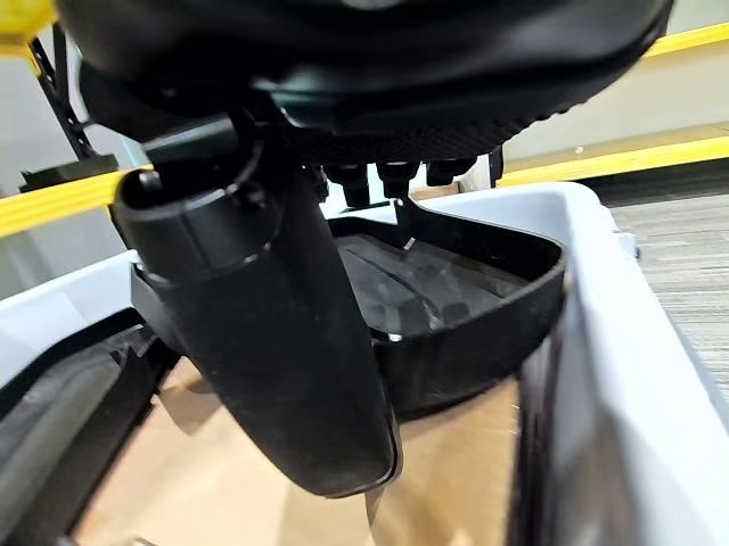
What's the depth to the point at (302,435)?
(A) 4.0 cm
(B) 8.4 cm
(B) 8.4 cm
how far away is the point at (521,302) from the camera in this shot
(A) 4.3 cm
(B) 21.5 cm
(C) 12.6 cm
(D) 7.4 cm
(C) 12.6 cm
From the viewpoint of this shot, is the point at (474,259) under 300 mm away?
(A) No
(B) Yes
(B) Yes
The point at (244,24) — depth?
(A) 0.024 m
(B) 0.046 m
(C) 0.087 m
(B) 0.046 m
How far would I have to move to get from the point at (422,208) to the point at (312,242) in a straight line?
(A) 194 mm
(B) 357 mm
(A) 194 mm
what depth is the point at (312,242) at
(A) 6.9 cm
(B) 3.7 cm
(A) 6.9 cm
